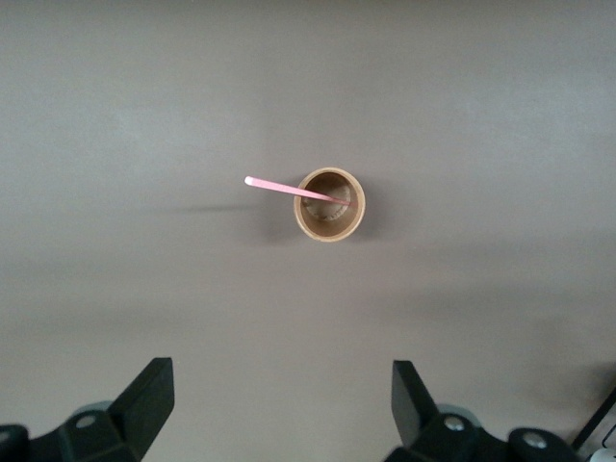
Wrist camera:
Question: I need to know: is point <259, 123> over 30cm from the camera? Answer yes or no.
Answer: yes

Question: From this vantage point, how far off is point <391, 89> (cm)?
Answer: Its depth is about 50.8cm.

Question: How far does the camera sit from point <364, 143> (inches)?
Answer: It's 20.5in away.

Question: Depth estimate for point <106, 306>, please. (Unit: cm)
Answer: It's roughly 57.0cm from the lens.

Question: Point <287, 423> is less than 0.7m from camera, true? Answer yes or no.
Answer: yes

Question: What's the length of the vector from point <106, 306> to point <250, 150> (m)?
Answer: It comes to 0.328m.

